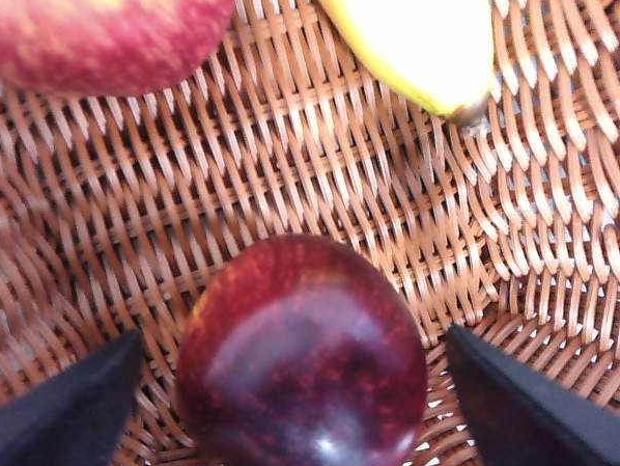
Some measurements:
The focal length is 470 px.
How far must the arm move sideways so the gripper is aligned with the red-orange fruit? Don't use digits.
Left by four centimetres
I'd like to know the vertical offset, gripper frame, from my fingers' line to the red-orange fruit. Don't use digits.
Up by seven centimetres
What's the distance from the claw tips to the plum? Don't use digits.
Three centimetres
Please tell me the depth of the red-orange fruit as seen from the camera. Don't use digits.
Nine centimetres
